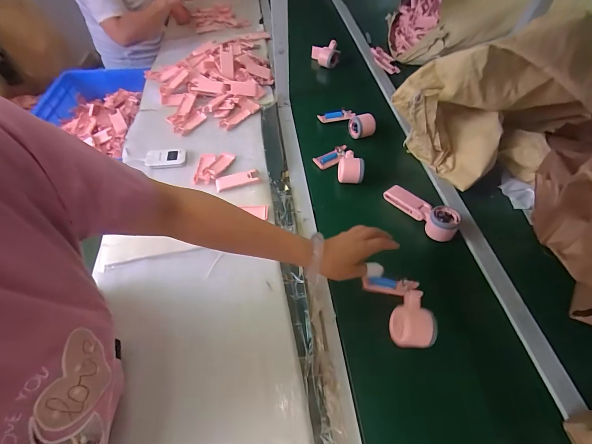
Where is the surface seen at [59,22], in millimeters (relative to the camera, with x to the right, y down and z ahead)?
(-788, -664, 974)

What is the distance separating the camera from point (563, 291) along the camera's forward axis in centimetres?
62.7

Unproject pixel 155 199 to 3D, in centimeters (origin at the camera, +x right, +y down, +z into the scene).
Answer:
(-15.8, -2.5, 33.0)

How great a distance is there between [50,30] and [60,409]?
1.260 metres

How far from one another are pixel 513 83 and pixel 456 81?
4.34 inches

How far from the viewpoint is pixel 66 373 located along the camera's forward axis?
0.250m

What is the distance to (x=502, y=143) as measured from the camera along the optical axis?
26.88 inches

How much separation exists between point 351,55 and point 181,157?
27.29 inches

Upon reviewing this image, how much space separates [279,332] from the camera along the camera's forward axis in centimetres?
49.5

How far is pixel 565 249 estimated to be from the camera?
0.533 m

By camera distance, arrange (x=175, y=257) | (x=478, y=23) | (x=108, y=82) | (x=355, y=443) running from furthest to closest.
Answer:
(x=108, y=82) → (x=478, y=23) → (x=175, y=257) → (x=355, y=443)

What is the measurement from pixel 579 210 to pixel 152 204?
668mm

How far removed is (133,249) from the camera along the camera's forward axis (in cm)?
59.6

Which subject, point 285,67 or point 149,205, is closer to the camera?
point 149,205

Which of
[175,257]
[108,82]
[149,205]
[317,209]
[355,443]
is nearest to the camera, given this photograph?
[149,205]

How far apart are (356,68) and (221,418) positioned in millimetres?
1126

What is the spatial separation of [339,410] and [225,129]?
701 millimetres

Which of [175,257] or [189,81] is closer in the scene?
[175,257]

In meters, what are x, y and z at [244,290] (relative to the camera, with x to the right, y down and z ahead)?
(-0.095, 0.125, 0.538)

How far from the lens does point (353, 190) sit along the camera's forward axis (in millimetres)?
735

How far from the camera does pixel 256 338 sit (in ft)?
1.610

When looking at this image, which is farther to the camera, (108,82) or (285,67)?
(108,82)

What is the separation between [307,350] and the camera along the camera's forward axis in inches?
18.82
